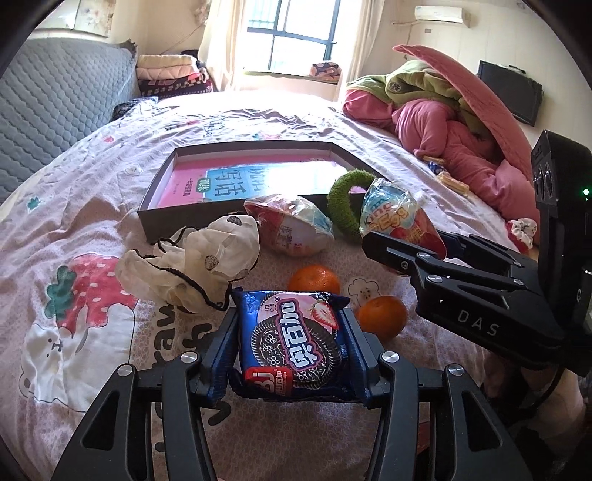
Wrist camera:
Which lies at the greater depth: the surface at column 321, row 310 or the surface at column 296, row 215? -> Looks like the surface at column 296, row 215.
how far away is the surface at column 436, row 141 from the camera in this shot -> Its depth is about 55.8 cm.
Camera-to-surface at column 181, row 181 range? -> It's about 29.6 cm away.
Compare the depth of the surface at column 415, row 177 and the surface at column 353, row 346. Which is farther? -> I think the surface at column 415, row 177.
